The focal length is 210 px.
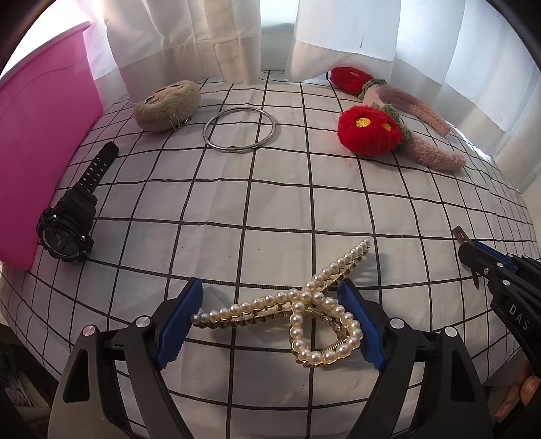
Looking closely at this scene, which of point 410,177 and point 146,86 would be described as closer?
point 410,177

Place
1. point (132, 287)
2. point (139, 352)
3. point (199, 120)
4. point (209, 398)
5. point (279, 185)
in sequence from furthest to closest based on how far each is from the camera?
1. point (199, 120)
2. point (279, 185)
3. point (132, 287)
4. point (209, 398)
5. point (139, 352)

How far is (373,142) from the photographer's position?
5.95 inches

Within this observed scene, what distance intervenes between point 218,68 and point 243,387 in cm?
35.5

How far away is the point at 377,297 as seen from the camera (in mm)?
119

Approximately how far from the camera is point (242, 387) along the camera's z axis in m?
0.093

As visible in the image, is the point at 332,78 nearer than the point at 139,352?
No

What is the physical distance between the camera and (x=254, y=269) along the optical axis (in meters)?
0.126

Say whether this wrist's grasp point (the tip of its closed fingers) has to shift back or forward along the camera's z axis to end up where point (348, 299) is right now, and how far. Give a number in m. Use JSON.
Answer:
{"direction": "back", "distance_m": 0.034}

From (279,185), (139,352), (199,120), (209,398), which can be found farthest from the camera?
(199,120)

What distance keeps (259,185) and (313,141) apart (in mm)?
75

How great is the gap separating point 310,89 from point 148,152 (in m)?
0.216

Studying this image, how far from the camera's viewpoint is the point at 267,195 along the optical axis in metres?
0.151

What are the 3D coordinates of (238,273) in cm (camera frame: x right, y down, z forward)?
(-2.0, 2.9, 12.5)

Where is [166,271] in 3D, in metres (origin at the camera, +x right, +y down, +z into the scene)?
(-0.069, 0.030, 0.124)

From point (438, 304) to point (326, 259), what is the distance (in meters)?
0.103

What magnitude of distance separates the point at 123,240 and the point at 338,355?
0.524 feet

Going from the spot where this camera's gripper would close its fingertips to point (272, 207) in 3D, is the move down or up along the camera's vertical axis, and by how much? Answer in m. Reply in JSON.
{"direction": "up", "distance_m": 0.048}

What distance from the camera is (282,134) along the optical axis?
0.184 metres

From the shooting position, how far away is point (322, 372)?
0.098 m

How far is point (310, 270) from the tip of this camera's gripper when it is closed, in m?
0.027

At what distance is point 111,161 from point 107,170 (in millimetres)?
11

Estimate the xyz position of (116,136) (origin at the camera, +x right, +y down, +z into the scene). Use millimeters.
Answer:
(-197, -115, 194)

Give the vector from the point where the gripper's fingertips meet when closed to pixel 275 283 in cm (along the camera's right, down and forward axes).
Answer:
(0.3, 0.0, -0.7)

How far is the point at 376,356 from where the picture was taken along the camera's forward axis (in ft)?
0.199

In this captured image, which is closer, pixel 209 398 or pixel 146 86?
pixel 209 398

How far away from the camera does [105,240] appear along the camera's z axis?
0.432 ft
